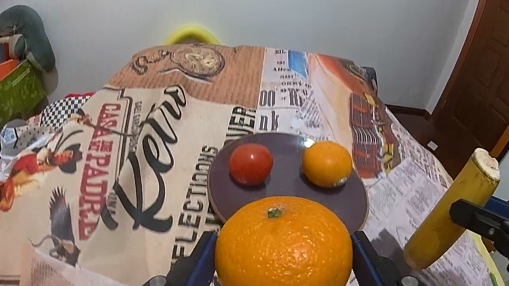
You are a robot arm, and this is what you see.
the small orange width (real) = 0.06 metres
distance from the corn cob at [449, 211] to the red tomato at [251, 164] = 0.20 metres
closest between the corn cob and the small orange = the corn cob
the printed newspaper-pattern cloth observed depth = 0.28 metres
